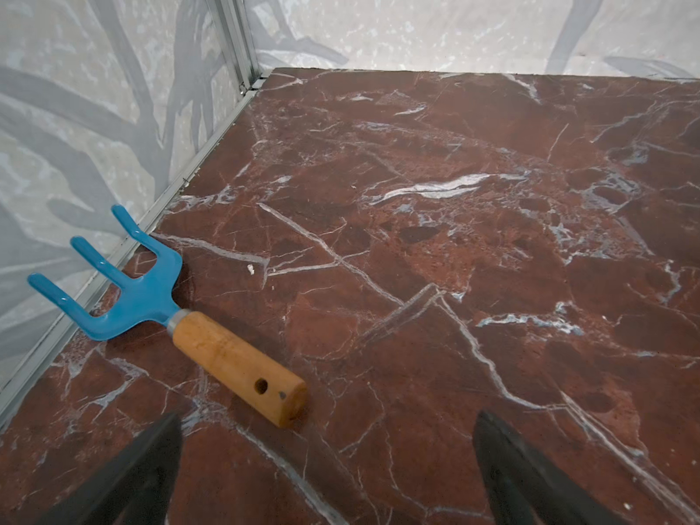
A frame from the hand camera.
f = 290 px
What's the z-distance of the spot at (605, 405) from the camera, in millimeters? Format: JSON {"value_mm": 153}
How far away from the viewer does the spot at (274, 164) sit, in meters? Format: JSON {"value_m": 0.267}
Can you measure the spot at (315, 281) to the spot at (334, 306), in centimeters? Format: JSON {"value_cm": 2.2}
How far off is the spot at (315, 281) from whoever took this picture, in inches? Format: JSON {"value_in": 7.7}
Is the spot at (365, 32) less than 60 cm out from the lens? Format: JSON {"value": true}
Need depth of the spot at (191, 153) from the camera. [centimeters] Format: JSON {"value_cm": 35.6}
